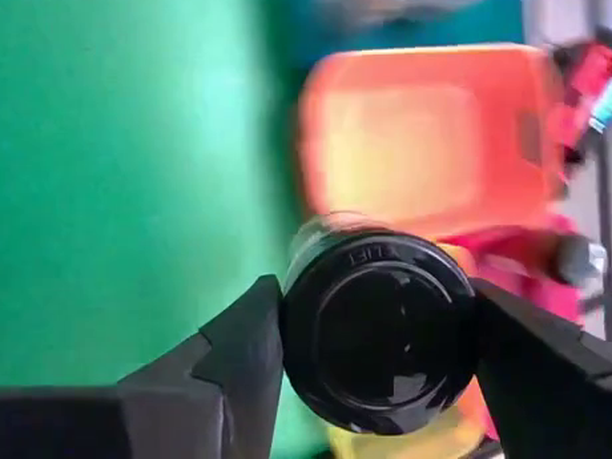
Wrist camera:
TCP lateral offset to the black cap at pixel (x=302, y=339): 1.8 cm to the left.
Euclidean distance to the dark round jar from fingertips: 1.9 cm.
the black cap distance to camera: 9.1 cm.
